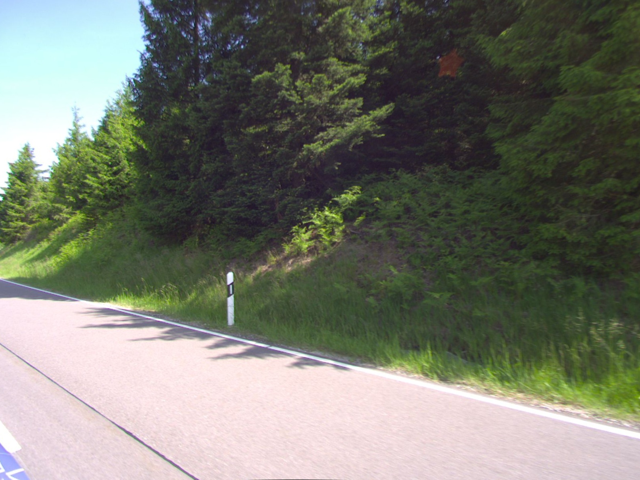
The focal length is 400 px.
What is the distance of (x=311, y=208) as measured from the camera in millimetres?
11585

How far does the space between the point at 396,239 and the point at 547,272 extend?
11.9 ft

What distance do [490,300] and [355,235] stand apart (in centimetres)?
416

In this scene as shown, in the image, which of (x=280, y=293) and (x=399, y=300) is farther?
(x=280, y=293)

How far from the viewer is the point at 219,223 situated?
1570 cm

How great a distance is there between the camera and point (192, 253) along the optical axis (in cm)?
1485

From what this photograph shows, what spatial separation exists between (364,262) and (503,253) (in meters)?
3.11

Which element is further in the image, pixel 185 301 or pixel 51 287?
pixel 51 287

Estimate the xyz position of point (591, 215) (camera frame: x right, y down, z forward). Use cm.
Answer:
(427, -39, 655)

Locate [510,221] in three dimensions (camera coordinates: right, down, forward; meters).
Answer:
(4.11, -0.38, 8.87)

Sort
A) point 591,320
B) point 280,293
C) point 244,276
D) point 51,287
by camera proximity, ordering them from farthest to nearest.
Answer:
point 51,287 → point 244,276 → point 280,293 → point 591,320

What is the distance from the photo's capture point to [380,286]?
859cm

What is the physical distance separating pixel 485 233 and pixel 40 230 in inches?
1632

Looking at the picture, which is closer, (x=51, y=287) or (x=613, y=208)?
(x=613, y=208)

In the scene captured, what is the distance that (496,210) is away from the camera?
962cm

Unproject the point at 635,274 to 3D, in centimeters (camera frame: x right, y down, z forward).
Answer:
(483, 51, 641)

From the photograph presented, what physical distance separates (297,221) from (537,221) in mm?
6281

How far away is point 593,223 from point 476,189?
3096 mm

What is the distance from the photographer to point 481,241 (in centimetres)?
814

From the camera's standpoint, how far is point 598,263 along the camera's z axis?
6.65 meters

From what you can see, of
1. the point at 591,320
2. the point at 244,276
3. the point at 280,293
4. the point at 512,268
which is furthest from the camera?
the point at 244,276

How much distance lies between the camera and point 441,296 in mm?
7150

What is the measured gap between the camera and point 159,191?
48.7ft
